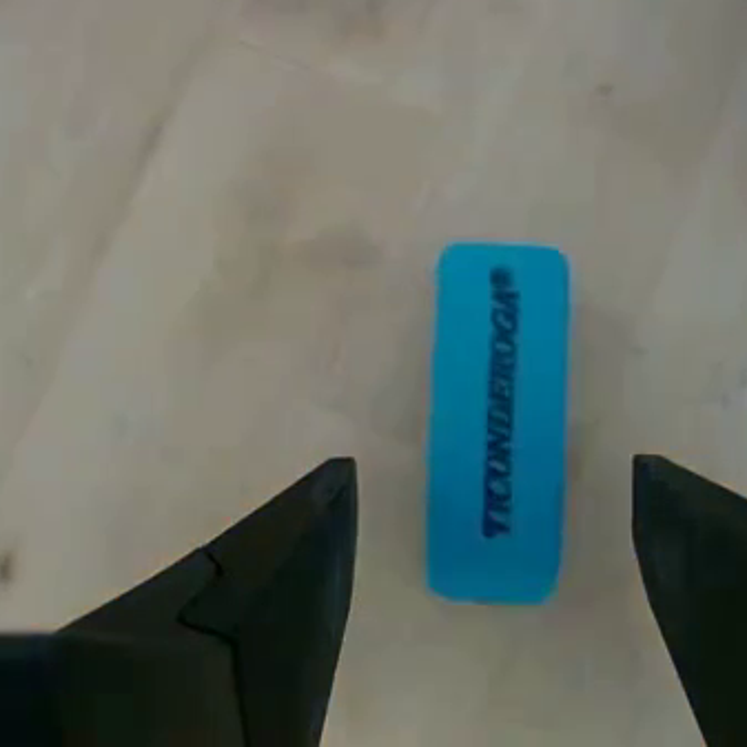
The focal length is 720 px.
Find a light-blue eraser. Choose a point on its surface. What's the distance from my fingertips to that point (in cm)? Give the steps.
Where the fingertips would meet: pixel (489, 480), depth ≈ 11.0 cm
Light-blue eraser: pixel (502, 282), depth ≈ 11.3 cm
Forward = object depth - fingertip depth = 11.3 - 11.0 = 0.3 cm
Right of the fingertips ≈ 0.2 cm
Down from the fingertips ≈ -3.0 cm
Distance = sqrt(forward^2 + right^2 + down^2) = sqrt(0.3^2 + 0.2^2 + (-3.0)^2) = 3.0 cm
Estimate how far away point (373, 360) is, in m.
0.122
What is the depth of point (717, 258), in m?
0.122
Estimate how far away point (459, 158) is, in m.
0.125
